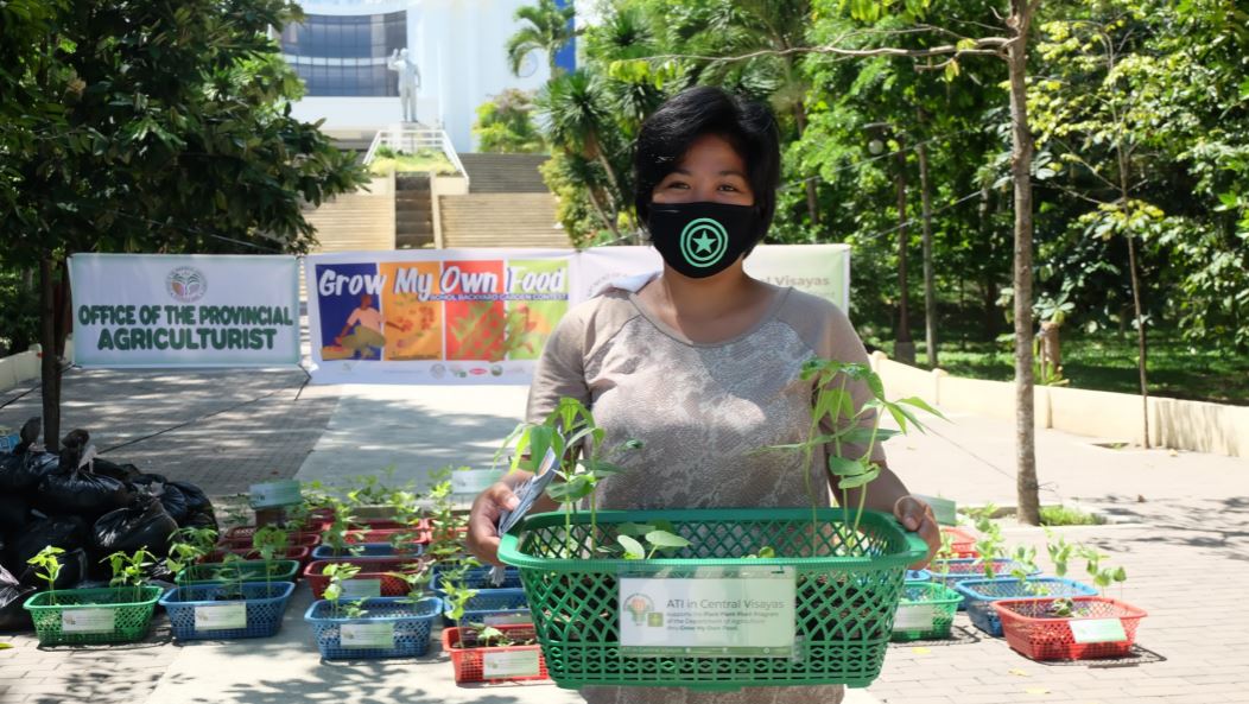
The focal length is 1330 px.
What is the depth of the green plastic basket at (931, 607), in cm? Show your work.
Opposite edges: (896, 610), (958, 610)
Real size ≈ 29.0 cm
Size in pixels = 958 − 896 = 62 px
Distance from the camera = focal length × real size / size in pixels = 1330 × 29.0 / 62 = 622.1 cm
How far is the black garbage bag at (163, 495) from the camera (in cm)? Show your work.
Opposite edges: (136, 474), (187, 517)
Real size ≈ 38.4 cm
Size in pixels = √((187 − 136)² + (517 − 474)²) = 67 px
Distance from the camera = focal length × real size / size in pixels = 1330 × 38.4 / 67 = 762.3 cm
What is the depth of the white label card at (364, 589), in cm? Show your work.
Opposite edges: (342, 588), (381, 587)
Real size ≈ 19.3 cm
Size in pixels = √((381 − 342)² + (588 − 587)²) = 39 px
Distance from the camera = focal length × real size / size in pixels = 1330 × 19.3 / 39 = 658.2 cm
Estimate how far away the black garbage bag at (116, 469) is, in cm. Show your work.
Opposite edges: (93, 462), (138, 477)
Real size ≈ 27.2 cm
Size in pixels = √((138 − 93)² + (477 − 462)²) = 47 px
Distance from the camera = focal length × real size / size in pixels = 1330 × 27.2 / 47 = 769.7 cm
